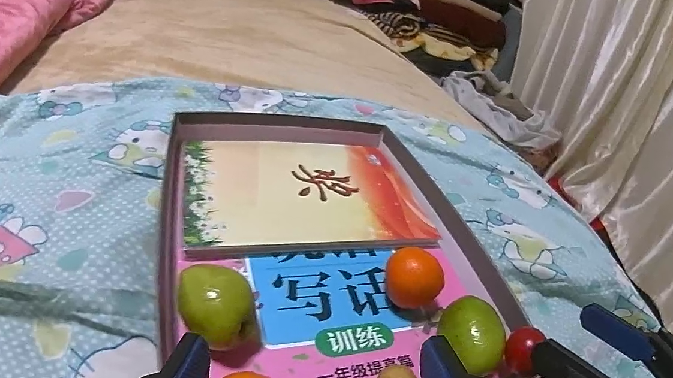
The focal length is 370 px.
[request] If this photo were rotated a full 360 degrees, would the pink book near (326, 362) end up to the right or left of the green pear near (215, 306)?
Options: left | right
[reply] right
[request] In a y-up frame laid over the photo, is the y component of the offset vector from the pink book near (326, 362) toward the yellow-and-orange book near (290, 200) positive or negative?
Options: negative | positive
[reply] positive
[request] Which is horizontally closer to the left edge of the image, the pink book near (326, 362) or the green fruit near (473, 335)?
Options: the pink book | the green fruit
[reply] the pink book
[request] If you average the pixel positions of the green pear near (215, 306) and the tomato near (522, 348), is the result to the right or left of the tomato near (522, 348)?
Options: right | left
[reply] left
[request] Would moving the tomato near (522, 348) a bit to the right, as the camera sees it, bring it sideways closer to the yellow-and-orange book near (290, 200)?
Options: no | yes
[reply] no
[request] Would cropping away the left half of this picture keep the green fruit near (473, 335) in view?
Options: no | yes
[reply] yes
